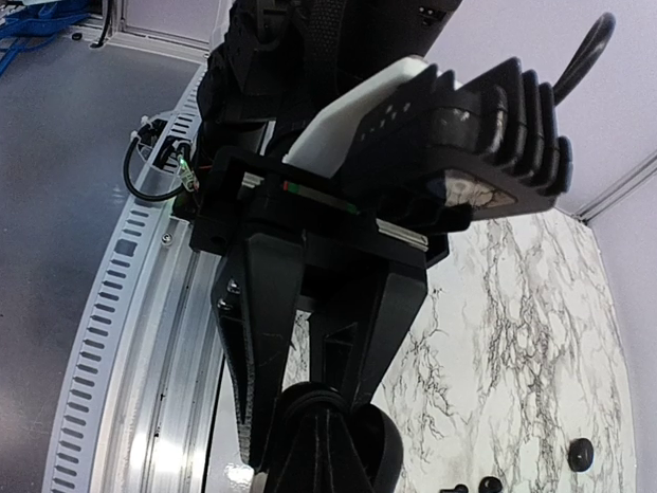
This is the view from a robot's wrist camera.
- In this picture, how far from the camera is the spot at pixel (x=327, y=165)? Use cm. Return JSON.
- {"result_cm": 12.2}
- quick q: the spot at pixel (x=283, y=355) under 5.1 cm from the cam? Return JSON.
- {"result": false}
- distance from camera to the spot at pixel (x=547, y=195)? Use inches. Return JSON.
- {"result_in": 2.5}
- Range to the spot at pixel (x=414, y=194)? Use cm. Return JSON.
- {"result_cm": 8.3}
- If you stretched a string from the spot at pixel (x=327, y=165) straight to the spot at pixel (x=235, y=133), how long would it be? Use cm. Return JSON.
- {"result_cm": 22.5}
